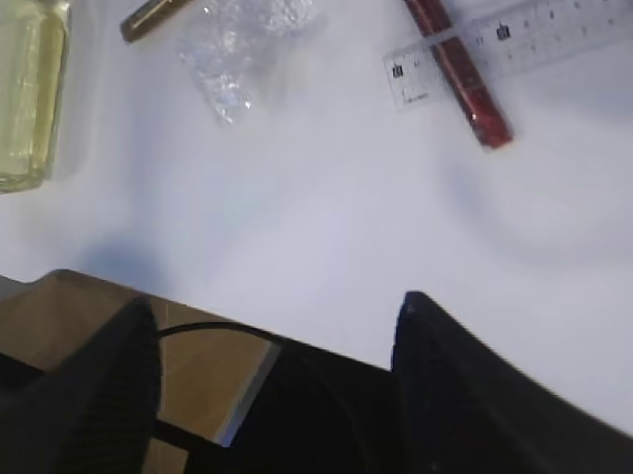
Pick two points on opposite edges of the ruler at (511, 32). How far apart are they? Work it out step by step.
Real size ≈ 2.9 cm
Edge pixels: (504, 10), (526, 72)
Apparent size = √((526 - 504)² + (72 - 10)²) = 66 px
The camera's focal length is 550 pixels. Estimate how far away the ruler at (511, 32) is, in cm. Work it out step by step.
Distance = focal length · real size / apparent size = 550 · 2.9 / 66 = 24.2 cm
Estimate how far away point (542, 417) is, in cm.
7.2
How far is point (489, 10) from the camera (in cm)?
26.2
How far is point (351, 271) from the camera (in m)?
0.321
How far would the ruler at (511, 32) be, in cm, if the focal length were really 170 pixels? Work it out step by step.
Distance = focal length · real size / apparent size = 170 · 2.9 / 66 = 7.5 cm
